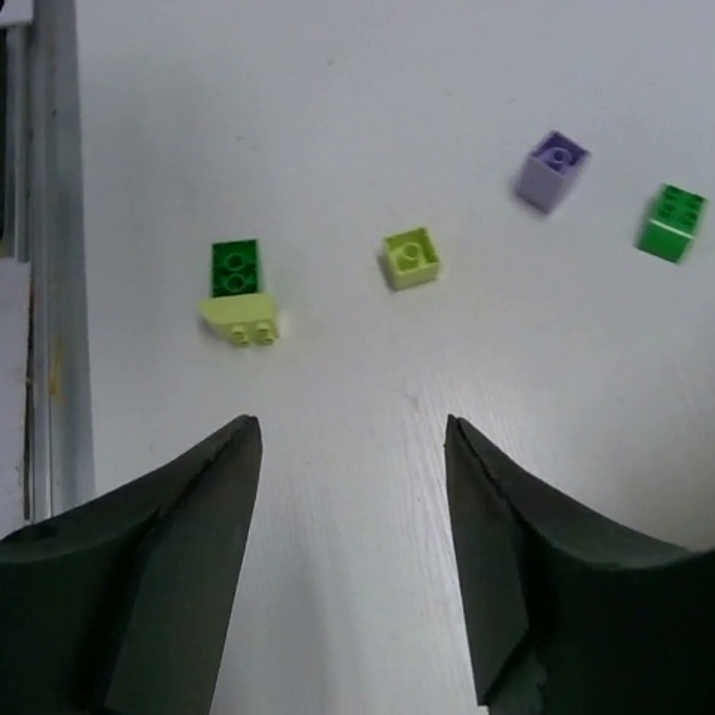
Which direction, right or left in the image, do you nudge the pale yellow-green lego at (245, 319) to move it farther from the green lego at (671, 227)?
left

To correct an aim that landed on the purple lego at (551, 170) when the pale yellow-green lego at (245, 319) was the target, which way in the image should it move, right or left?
left

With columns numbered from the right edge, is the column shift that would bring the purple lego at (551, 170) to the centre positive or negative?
positive

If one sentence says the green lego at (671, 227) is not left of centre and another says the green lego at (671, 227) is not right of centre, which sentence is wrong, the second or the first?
the second

